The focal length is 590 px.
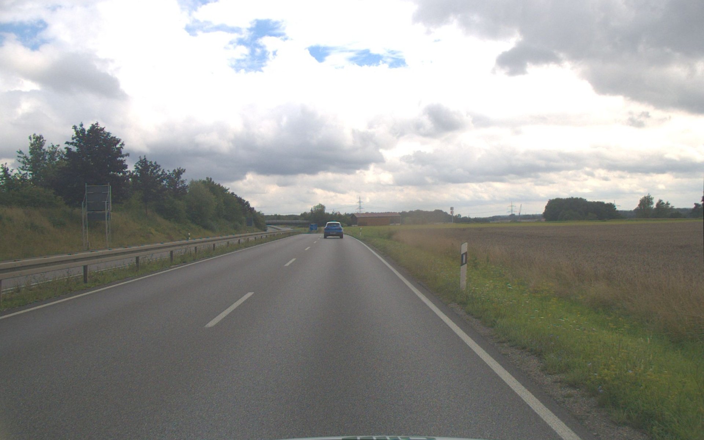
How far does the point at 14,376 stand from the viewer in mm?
5974

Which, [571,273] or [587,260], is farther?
[587,260]

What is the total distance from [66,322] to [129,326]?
121 centimetres

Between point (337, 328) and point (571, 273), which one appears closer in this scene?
point (337, 328)

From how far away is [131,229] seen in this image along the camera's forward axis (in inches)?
2473

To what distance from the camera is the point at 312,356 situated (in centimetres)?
665

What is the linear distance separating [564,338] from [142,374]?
4.83 metres

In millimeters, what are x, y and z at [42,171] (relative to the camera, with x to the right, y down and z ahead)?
(-33196, -4512, 62378)

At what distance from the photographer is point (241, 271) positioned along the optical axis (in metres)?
18.4

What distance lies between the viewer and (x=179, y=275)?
55.6 ft

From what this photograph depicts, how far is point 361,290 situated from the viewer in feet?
42.5

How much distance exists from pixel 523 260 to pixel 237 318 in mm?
13623

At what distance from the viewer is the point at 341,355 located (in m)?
6.67

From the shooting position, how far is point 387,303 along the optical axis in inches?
431

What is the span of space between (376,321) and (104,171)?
166 feet

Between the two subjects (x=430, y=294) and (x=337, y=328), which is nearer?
(x=337, y=328)

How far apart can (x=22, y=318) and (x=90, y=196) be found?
4118 cm

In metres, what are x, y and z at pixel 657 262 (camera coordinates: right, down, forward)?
(7.83, 1.14, 15.48)

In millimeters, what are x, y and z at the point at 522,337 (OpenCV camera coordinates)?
(2097, 1467, 7543)

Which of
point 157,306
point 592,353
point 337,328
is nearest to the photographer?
point 592,353

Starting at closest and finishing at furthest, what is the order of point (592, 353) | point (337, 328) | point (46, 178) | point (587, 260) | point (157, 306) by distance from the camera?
1. point (592, 353)
2. point (337, 328)
3. point (157, 306)
4. point (587, 260)
5. point (46, 178)

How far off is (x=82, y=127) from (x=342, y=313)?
52.8 m

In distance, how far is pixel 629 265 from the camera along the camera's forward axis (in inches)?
604
